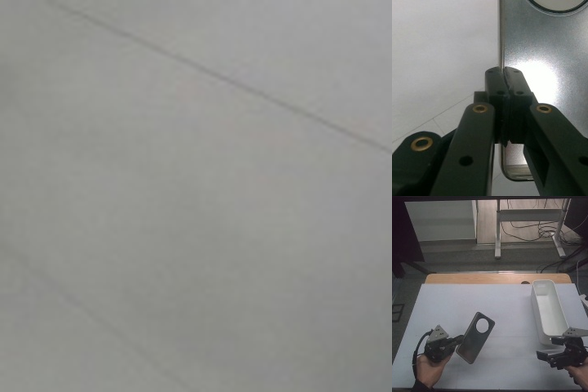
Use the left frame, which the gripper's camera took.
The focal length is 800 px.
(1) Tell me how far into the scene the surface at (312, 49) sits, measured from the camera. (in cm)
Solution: About 27.3 cm
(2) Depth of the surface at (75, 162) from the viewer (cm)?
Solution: About 27.4 cm
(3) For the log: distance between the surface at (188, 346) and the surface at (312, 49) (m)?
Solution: About 0.111 m
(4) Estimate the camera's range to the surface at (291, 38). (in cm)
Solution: About 27.9 cm
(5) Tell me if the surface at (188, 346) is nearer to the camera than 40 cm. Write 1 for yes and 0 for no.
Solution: 1
